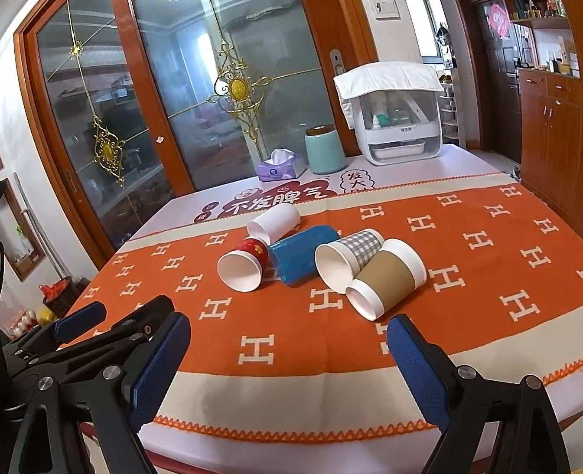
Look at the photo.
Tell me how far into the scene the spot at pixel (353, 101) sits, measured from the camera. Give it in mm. The spot at pixel (353, 101) sits about 685 millimeters away.
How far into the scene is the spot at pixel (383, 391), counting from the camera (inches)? 8.9 inches.
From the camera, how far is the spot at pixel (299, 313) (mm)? Estimated at 354 millimeters.
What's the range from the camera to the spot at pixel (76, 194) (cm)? Approximately 110.3 centimeters.
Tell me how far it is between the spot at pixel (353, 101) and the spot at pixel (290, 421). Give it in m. Estimated: 0.764 meters.
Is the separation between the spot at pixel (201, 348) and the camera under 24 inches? Yes
